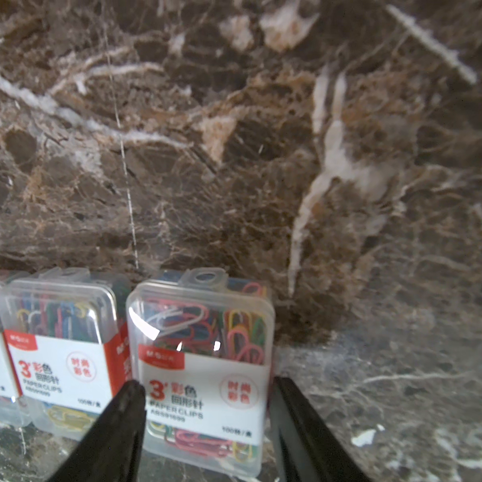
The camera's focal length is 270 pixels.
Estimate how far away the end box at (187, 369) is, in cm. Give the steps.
True span ~ 5.0 cm
Edges: (132, 367), (271, 374)
Span in pixels = sqrt((271 - 132)**2 + (374 - 367)**2) = 139 px
Depth = focal length * true span / span in pixels = 270 * 5.0 / 139 = 9.7 cm
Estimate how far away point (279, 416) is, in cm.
8.2
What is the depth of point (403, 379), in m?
0.102
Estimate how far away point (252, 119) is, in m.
0.090
